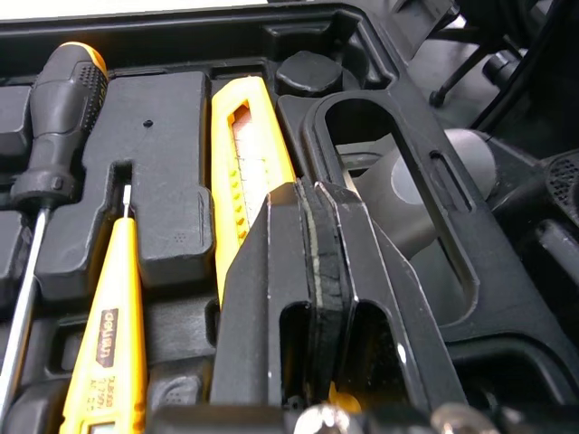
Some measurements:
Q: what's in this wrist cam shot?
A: A black gripper over a black molded tool case holding a screwdriver, a yellow voltage tester and a yellow utility knife.
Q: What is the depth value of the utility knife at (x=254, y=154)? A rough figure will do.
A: 11 centimetres
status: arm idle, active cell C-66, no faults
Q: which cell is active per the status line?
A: The active cell is C-66.
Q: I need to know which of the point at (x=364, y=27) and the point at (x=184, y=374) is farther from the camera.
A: The point at (x=364, y=27)
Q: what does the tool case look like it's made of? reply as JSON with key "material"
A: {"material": "plastic"}
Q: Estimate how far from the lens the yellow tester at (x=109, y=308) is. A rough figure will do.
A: 9 centimetres
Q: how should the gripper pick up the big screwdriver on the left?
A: By the handle, lifting straight up
